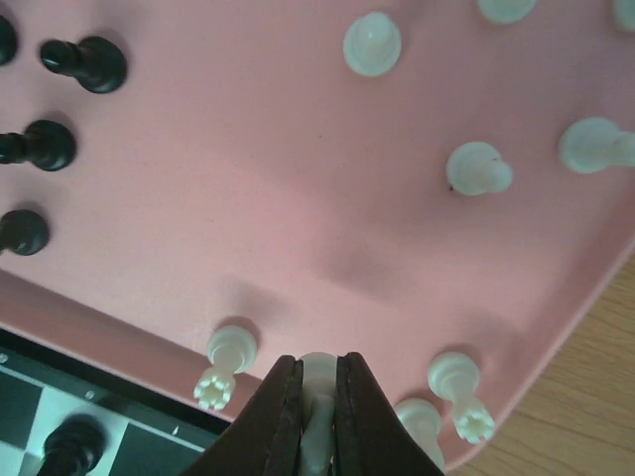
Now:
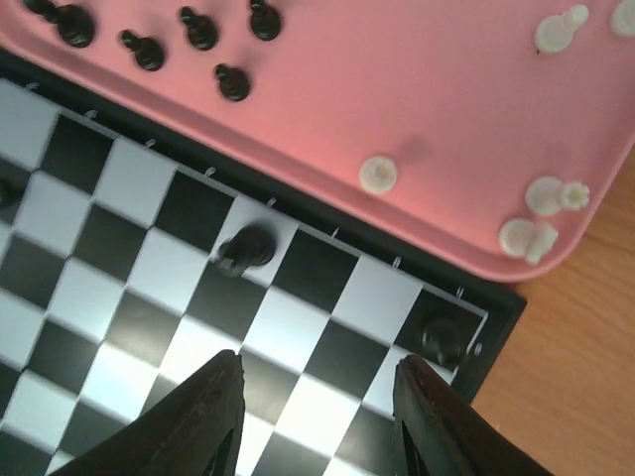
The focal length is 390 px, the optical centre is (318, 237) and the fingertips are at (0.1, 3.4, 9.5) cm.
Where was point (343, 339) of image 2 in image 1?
out of view
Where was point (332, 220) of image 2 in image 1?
[171, 415]
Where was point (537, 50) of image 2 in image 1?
[450, 186]
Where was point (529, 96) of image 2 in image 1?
[440, 249]
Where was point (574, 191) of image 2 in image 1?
[473, 421]
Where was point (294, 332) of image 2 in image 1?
out of view
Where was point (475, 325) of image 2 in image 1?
out of view
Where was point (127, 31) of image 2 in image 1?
out of view
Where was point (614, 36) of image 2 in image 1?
[562, 170]
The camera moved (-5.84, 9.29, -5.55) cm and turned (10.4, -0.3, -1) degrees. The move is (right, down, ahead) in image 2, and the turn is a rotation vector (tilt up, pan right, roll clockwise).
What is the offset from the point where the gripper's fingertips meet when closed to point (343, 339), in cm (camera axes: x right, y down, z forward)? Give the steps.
In image 1: out of view, so can't triangulate
Depth by eye ≈ 18.1 cm
Right of the camera = (x − centre x) × depth ÷ focal length = (343 − 318) × 18.1 ÷ 390 = 1.2 cm
Down from the camera = (y − centre y) × depth ÷ focal length = (339 − 237) × 18.1 ÷ 390 = 4.7 cm
Offset = (right, down, depth) − fingertips = (1.2, 4.7, 18.1) − (0.1, 3.4, 9.5) = (1.1, 1.3, 8.6) cm
Between the fingers? no
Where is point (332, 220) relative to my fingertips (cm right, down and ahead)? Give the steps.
In image 1: (171, 415)
Lens distortion: small
Without the rotation = (171, 415) rotated by (-10.4, 0.3, 1) degrees = (153, 506)
Shift in y = 506 − 220 = 286 px
Pixels from centre = 506 − 237 = 269 px
Depth = (focal length × move down − pixels from centre × move ahead) ÷ shift = (390 × 9.29 − 269 × (-5.55)) ÷ 286 = (3623.1 − (-1492.95)) ÷ 286 = 5116.05 ÷ 286 = 17.9 cm
Right of the camera = (x − centre x) × depth ÷ focal length = (332 − 318) × 17.9 ÷ 390 = 0.6 cm
Down from the camera = (y − centre y) × depth ÷ focal length = (220 − 237) × 17.9 ÷ 390 = -0.8 cm
Offset = (right, down, depth) − fingertips = (0.6, -0.8, 17.9) − (0.1, 3.4, 9.5) = (0.5, -4.2, 8.4) cm
Between the fingers? no
